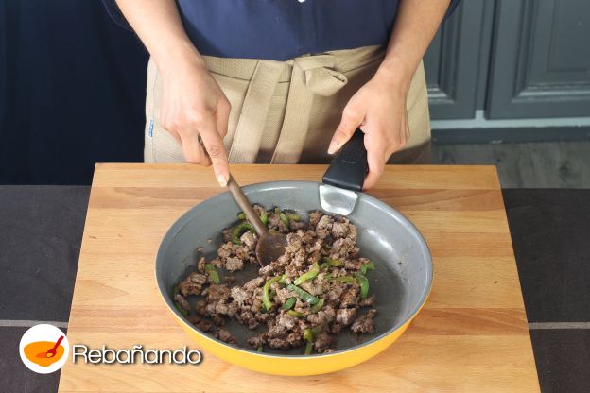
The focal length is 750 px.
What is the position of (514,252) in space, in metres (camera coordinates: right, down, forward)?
(0.36, 0.09, 1.23)

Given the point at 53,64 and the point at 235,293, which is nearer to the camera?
the point at 235,293

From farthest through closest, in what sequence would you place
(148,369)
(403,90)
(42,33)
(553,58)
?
(553,58)
(42,33)
(403,90)
(148,369)

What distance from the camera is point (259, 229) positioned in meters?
1.07

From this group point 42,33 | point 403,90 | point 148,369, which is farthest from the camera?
point 42,33

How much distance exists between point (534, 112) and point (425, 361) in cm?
167

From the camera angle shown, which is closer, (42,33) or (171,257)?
(171,257)

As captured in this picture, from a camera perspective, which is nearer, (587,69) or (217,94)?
(217,94)

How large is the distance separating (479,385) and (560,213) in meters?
0.47

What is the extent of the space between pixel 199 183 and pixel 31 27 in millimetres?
918

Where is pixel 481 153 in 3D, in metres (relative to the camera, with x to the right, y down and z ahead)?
(0.63, -0.14, 2.53)

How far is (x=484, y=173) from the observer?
125 centimetres

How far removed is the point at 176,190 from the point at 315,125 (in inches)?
11.2

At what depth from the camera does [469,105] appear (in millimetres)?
2404

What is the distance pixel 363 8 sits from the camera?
1.21 m

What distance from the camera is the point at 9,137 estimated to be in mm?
1975

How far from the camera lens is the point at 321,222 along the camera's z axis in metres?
1.10

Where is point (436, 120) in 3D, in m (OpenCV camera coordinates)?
(0.46, -0.25, 2.45)

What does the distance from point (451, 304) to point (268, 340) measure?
26 centimetres

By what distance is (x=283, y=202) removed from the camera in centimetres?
113

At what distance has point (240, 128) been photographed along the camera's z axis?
4.23ft

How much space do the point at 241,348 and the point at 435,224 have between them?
41 cm

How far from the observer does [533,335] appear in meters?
1.10
